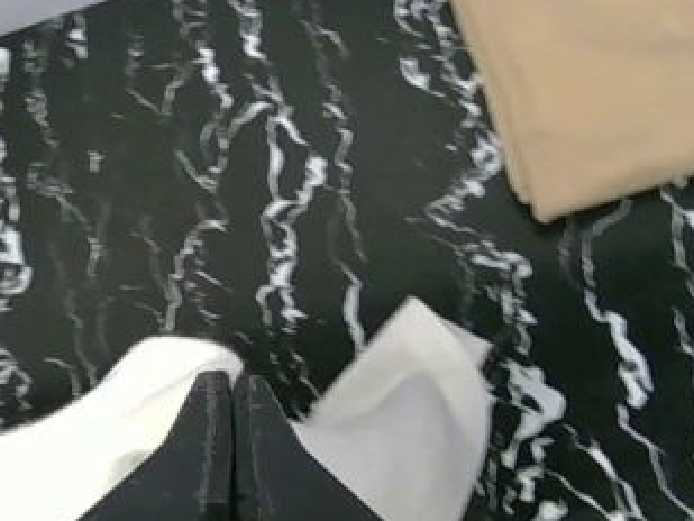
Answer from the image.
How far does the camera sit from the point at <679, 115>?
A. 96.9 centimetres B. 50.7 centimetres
B.
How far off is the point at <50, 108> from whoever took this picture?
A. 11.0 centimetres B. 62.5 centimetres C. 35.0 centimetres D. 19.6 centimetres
B.
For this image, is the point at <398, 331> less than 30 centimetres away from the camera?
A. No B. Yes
A.
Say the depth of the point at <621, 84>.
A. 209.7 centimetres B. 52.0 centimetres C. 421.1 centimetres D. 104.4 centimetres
B.
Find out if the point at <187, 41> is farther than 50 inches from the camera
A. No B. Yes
A.
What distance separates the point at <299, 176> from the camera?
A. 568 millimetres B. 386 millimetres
A.
